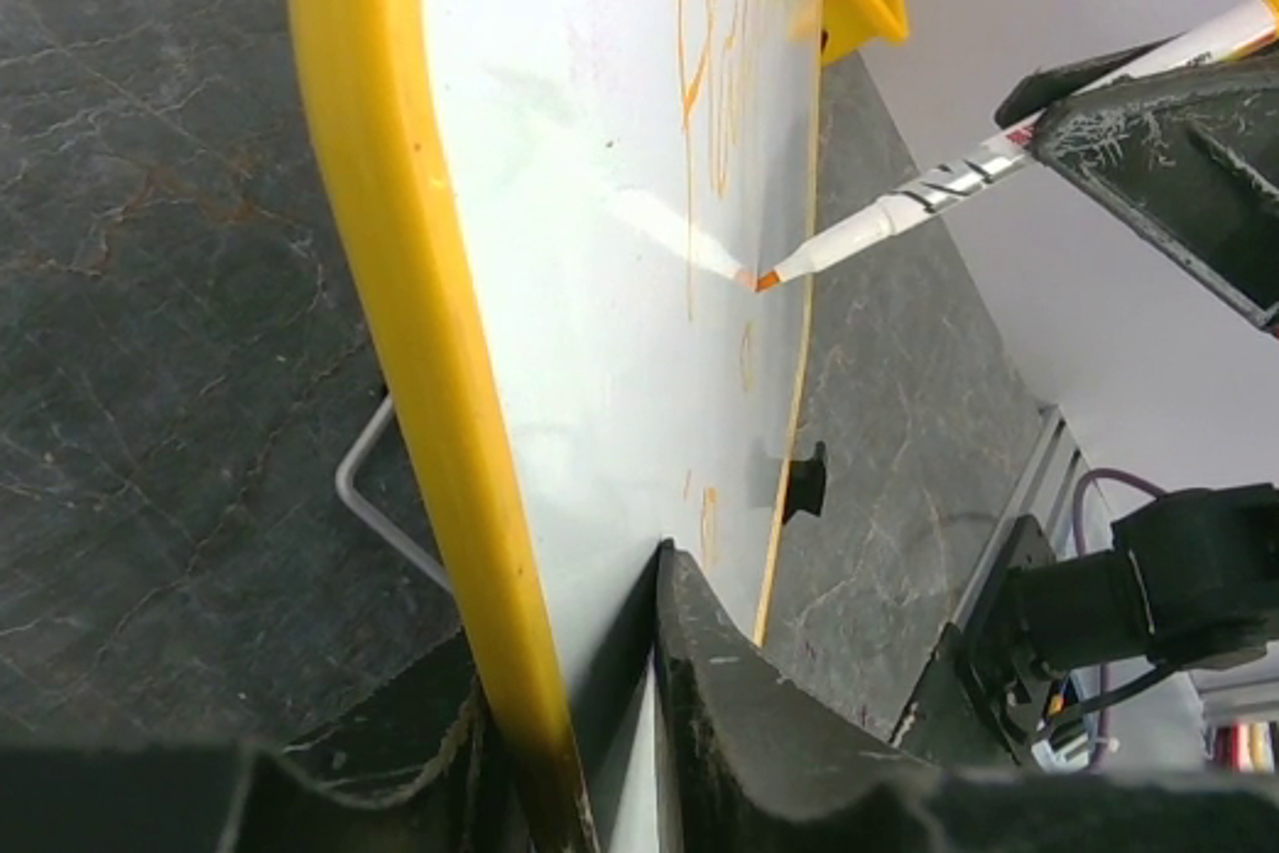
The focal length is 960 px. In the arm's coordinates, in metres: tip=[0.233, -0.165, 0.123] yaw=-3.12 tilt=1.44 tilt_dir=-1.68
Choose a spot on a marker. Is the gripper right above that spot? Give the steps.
Marker: pixel (1182, 55)
Going straight down, the gripper lands at: (590, 576)
Offset right in the picture ≈ 0.102 m
Offset up in the picture ≈ 0.129 m
Picture right, in the arm's axes = (cos(yaw), sin(yaw)) = (cos(-3.12), sin(-3.12)) = (-1.000, -0.022)
Picture up, in the arm's axes = (-sin(yaw), cos(yaw)) = (0.022, -1.000)
Move = offset right × picture right + offset up × picture up = 0.102 × (-1.000, -0.022) + 0.129 × (0.022, -1.000) = (-0.099, -0.131) m
New position = tip + move = (0.233, -0.165) + (-0.099, -0.131) = (0.134, -0.296) m
Length of the move = √((-0.099)² + (-0.131)²) = 0.164 m
Lined up (within 0.02 m)? 0.164 ≥ 0.02, so no
